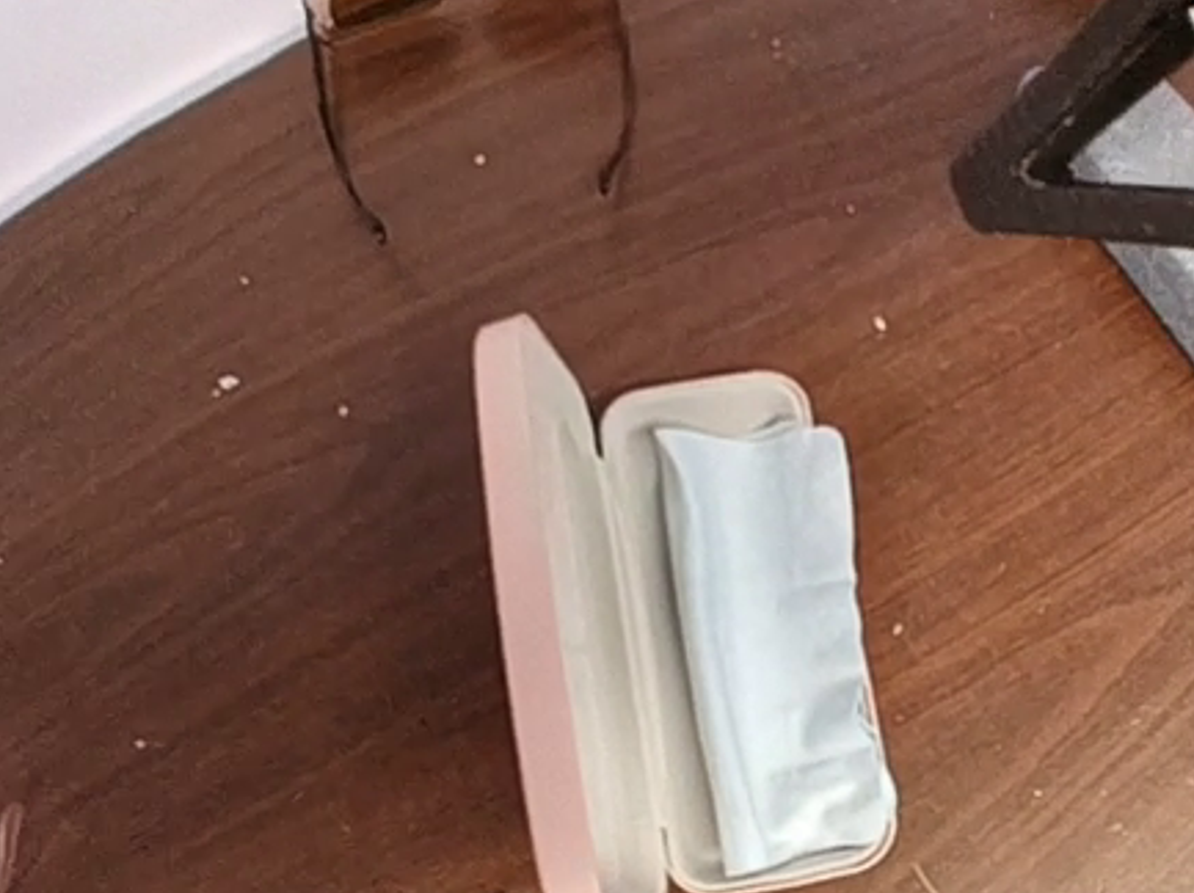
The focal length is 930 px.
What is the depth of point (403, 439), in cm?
32.2
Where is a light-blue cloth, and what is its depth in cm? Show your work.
Pixel: (759, 508)
Opposite edges: (687, 656), (859, 631)
Span in pixels = √((859 - 687)² + (656 - 631)²) = 174 px
True span ≈ 5.2 cm
Distance = focal length × true span / span in pixels = 930 × 5.2 / 174 = 27.8 cm
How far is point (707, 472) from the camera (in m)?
0.301
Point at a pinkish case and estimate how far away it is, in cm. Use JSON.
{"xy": [583, 687], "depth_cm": 21.9}
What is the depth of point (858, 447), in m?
0.315
